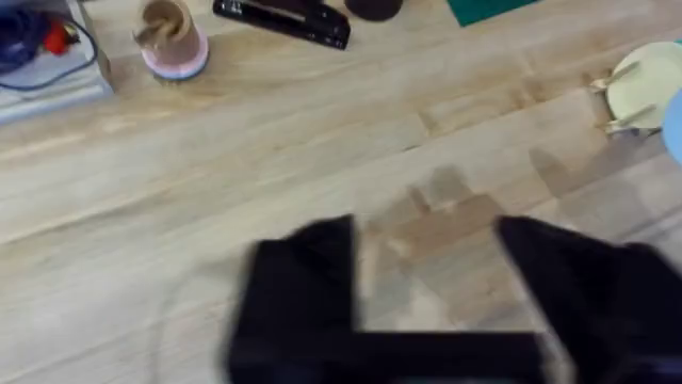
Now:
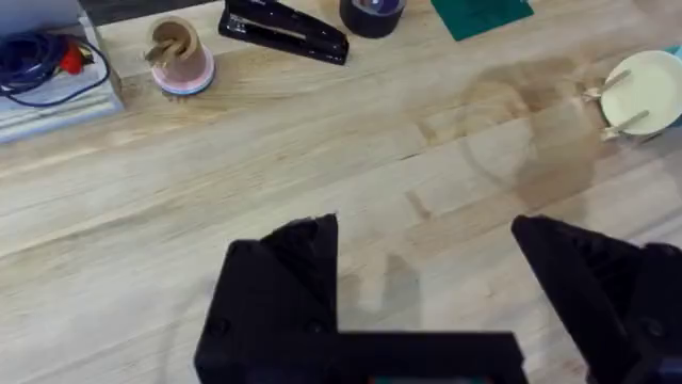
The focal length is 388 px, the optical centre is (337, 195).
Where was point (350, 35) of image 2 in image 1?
[351, 18]
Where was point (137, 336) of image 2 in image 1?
[130, 332]
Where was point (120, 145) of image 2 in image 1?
[110, 132]
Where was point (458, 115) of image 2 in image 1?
[462, 105]
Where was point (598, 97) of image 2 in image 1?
[604, 89]
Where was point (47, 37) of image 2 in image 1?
[29, 14]
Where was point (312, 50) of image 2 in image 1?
[312, 33]
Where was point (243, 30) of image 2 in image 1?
[239, 10]
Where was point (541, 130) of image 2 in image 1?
[546, 122]
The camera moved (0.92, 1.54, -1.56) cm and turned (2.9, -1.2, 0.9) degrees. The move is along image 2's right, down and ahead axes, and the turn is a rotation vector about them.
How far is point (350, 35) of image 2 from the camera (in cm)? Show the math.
In image 1: (351, 18)
Lens distortion: small
Corrected for the turn = (351, 18) rotated by (-2.9, 1.2, -0.9) degrees = (356, 41)
Parallax in x = 356 - 350 = 6 px, too small to triangulate
Depth: about 58.4 cm
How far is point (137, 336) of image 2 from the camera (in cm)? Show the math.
In image 1: (130, 332)
Lens distortion: small
Corrected for the turn = (130, 332) rotated by (-2.9, 1.2, -0.9) degrees = (139, 356)
Parallax in y = 356 - 336 = 20 px
Pixels from centre = 356 - 195 = 161 px
Depth = (focal length * move down - pixels from centre * move ahead) / parallax = (388 * 1.54 - 161 * (-1.56)) / 20 = (597.52 - (-251.16)) / 20 = 848.68 / 20 = 42.4 cm
